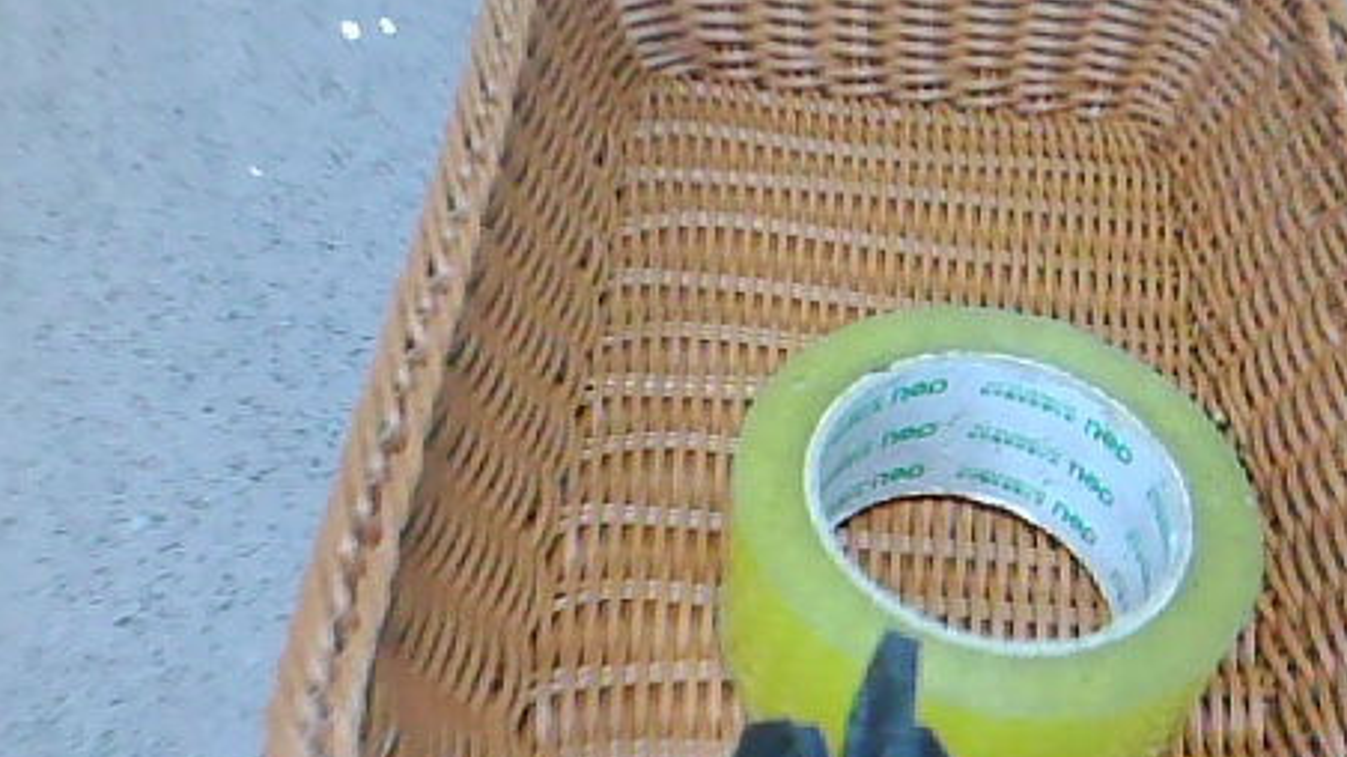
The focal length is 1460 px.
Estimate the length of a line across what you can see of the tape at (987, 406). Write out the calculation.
Physical size ~ 10.4 cm
Edge pixels: (739, 442), (1219, 660)
Size in the image = sqrt((1219 - 739)**2 + (660 - 442)**2) = 527 px
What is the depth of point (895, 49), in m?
0.464
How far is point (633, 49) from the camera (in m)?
0.451
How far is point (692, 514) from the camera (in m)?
0.352
